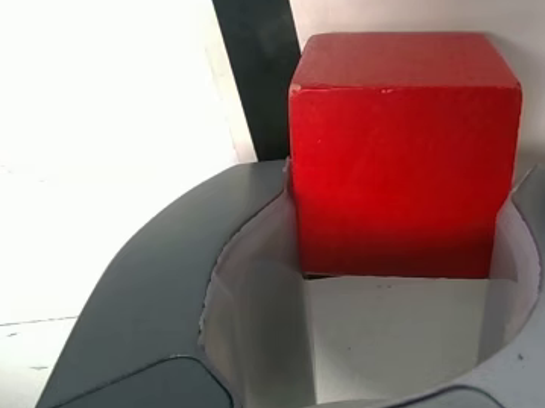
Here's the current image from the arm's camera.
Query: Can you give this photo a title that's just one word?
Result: Cube
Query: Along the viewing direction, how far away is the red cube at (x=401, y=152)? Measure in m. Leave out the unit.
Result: 0.103
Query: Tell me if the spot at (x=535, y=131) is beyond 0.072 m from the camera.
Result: Yes.
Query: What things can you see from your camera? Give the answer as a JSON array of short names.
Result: ["red cube", "grey gripper", "black strip", "white surface"]
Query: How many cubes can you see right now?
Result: I can see one cube.
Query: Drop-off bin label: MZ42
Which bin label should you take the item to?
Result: Bin MZ42
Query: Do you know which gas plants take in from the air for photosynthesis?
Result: Carbon dioxide
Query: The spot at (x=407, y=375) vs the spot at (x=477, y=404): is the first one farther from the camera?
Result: Yes.
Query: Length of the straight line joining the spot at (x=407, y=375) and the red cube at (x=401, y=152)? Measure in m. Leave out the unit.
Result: 0.114
